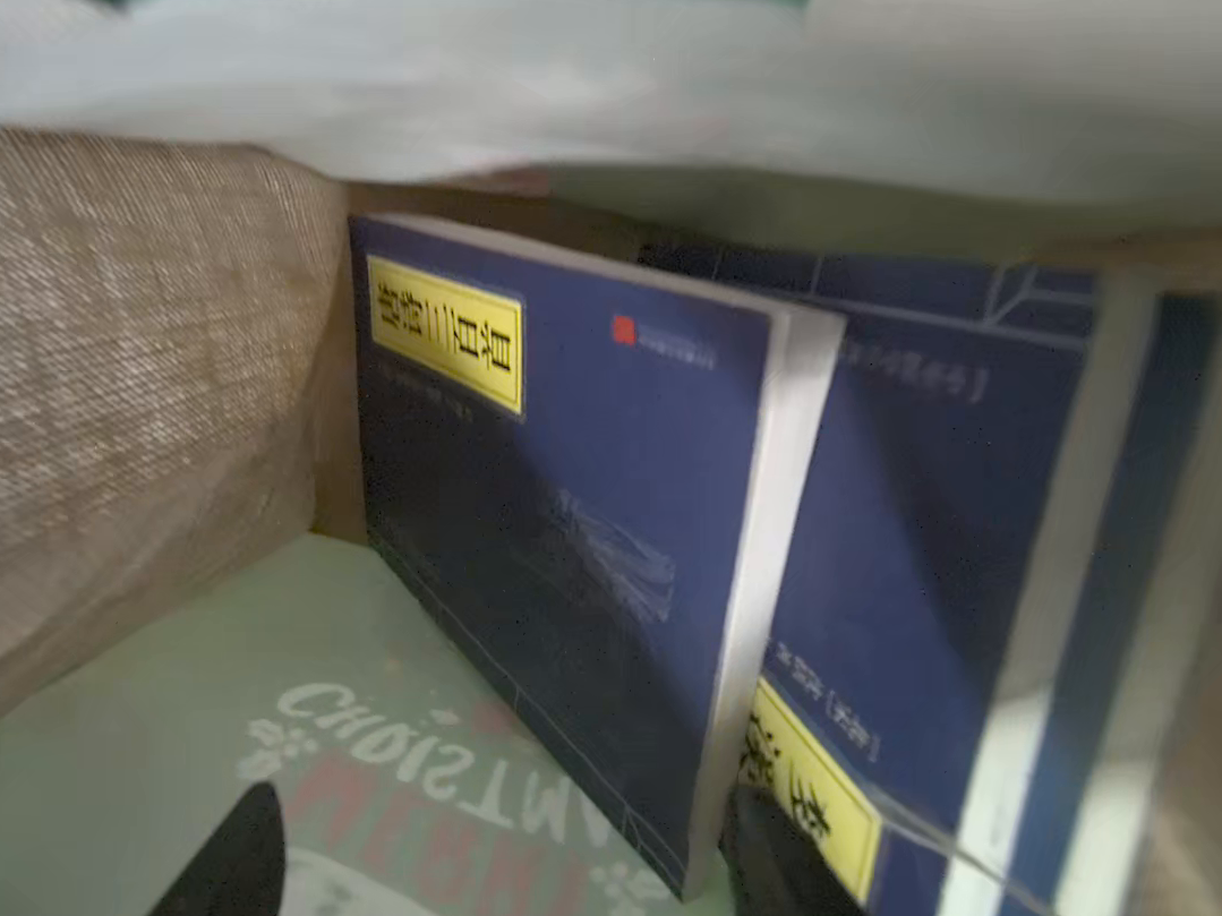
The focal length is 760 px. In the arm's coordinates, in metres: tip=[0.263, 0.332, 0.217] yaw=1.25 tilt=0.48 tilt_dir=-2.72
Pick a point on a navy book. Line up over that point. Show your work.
Navy book: pixel (591, 404)
Spot straight below the gripper: (638, 576)
Offset right in the image ≈ -0.013 m
Offset up in the image ≈ 0.037 m
Image right, in the arm's axes = (cos(yaw), sin(yaw)) = (cos(1.25), sin(1.25)) = (0.315, 0.949)
Image up, in the arm's axes = (-sin(yaw), cos(yaw)) = (-0.949, 0.315)
Move = offset right · image right + offset up · image up = -0.013 · (0.315, 0.949) + 0.037 · (-0.949, 0.315) = (-0.039, -0.001) m
New position = tip + move = (0.263, 0.332) + (-0.039, -0.001) = (0.224, 0.331) m
Length of the move = √((-0.039)² + (-0.001)²) = 0.039 m
Lined up already (within 0.02 m)? 0.039 ≥ 0.02, so no
